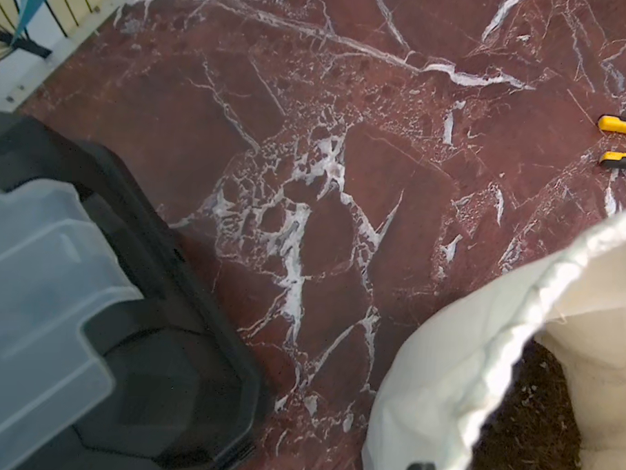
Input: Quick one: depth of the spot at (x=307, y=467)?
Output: about 36.9 cm
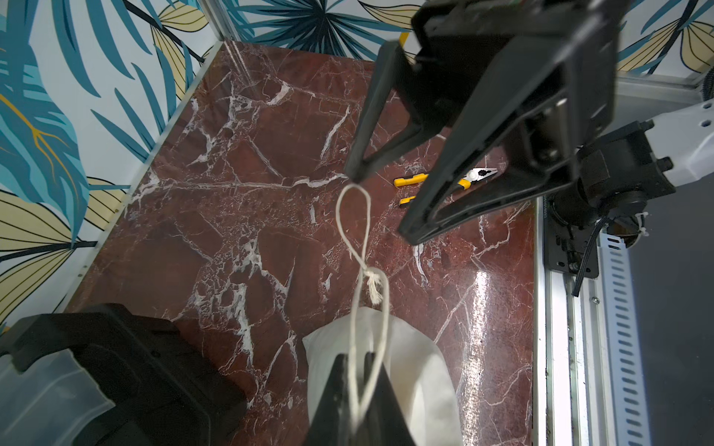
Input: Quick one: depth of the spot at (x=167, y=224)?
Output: about 44.1 cm
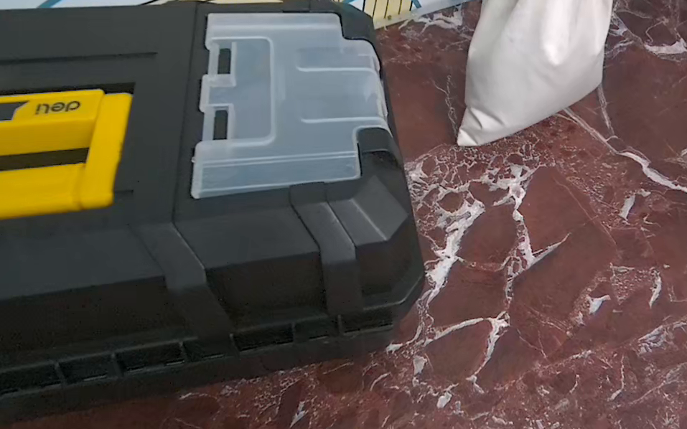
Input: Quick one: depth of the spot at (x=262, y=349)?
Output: about 29.8 cm
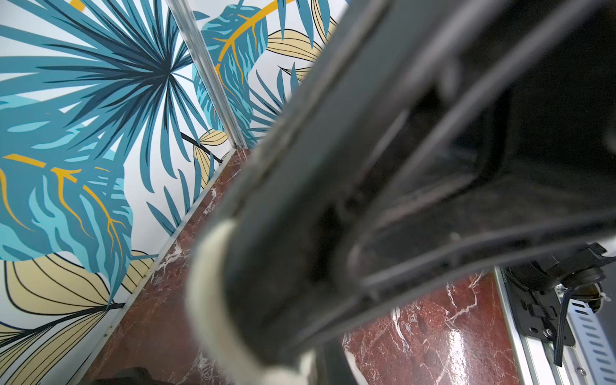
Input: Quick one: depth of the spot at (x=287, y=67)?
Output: about 56.6 cm
